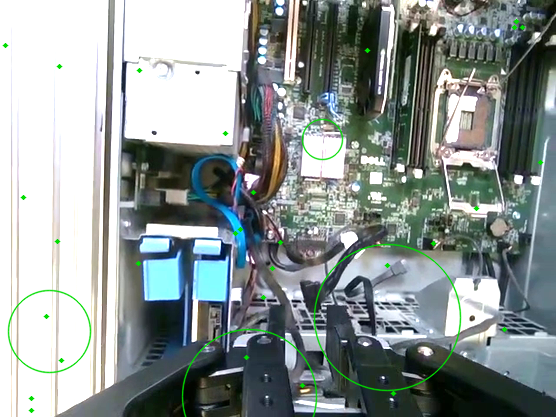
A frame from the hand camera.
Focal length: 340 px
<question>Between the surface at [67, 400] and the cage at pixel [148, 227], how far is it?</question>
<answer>11.8 inches</answer>
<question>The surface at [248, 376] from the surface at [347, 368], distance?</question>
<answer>1.4 inches</answer>
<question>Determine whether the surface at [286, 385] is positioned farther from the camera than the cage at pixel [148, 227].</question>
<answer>no</answer>
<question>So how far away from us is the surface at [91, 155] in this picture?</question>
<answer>13.9 inches</answer>
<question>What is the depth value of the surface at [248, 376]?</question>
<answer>3.6 inches</answer>
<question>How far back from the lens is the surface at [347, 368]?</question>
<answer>4.3 inches</answer>
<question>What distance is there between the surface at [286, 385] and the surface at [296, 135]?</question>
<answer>11.3 inches</answer>
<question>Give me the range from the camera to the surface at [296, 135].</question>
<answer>13.7 inches</answer>
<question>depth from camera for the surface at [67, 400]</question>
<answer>14.8 inches</answer>
